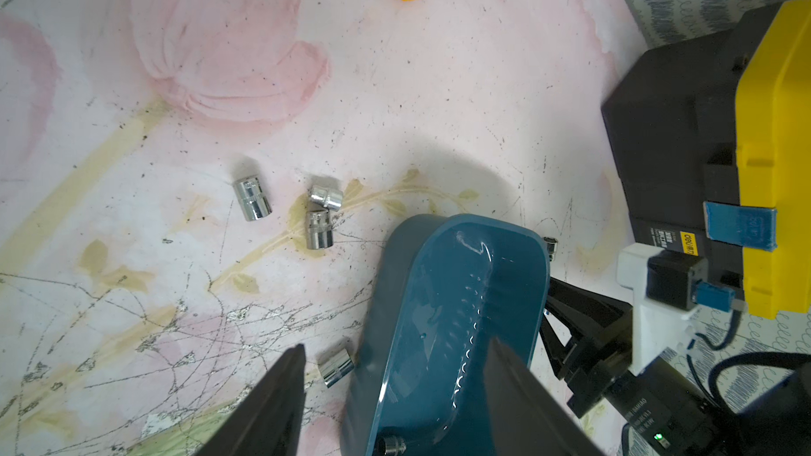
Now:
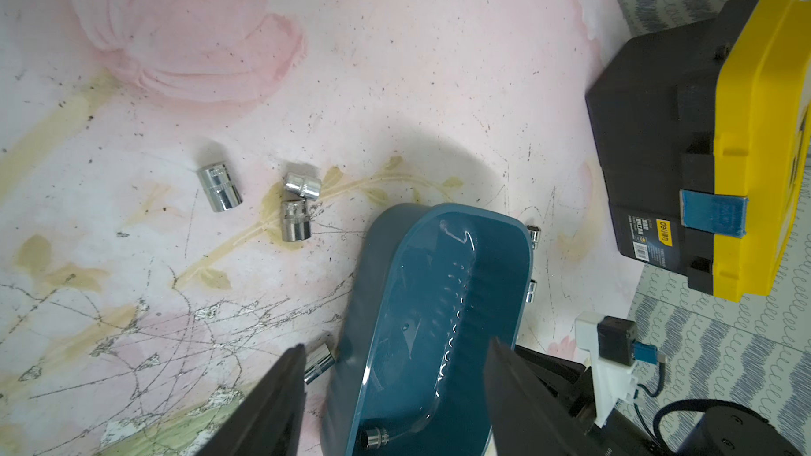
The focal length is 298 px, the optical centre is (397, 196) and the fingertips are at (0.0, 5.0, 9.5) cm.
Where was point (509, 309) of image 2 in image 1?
[526, 322]
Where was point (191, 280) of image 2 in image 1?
[224, 284]
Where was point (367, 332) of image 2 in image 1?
[386, 340]
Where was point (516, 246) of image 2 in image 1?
[532, 258]
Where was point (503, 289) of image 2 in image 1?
[520, 301]
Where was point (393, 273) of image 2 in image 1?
[411, 282]
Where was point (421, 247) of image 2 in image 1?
[437, 257]
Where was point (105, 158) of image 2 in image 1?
[155, 172]
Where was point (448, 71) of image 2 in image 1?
[463, 87]
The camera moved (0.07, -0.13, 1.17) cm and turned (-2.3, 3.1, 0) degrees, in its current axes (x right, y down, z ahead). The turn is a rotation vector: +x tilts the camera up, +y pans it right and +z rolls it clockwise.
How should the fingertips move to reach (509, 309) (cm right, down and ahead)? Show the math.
Match in image 1: (526, 322)
Lens distortion: small
Corrected for the turn = (526, 322) rotated by (2.3, -3.1, 0) degrees = (505, 306)
Shift in x = 505 - 509 = -4 px, too small to triangulate
Estimated depth ≈ 29.1 cm
Right of the camera ≈ 11.0 cm
Down from the camera ≈ 10.4 cm
From the fingertips = (right, down, depth) - fingertips = (11.0, 10.4, 29.1) - (0.0, 5.0, 9.5) = (11.0, 5.4, 19.6) cm
Between the fingers? no
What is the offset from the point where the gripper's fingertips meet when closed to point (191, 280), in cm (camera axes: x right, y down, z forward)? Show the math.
Match in image 1: (224, 284)
Lens distortion: small
Corrected for the turn = (224, 284) rotated by (2.3, -3.1, 0) degrees = (204, 274)
Shift in x = 204 - 191 = 13 px
Pixels from centre = 204 - 397 = -193 px
Depth = (focal length · move right - pixels from centre · move ahead) / shift = (298 · 0.07 - (-193) · 1.17) / 13 = (20.86 - (-225.81)) / 13 = 246.67 / 13 = 19.0 cm
Right of the camera ≈ -13.2 cm
Down from the camera ≈ 5.1 cm
From the fingertips = (right, down, depth) - fingertips = (-13.2, 5.1, 19.0) - (0.0, 5.0, 9.5) = (-13.2, 0.1, 9.5) cm
Between the fingers? no
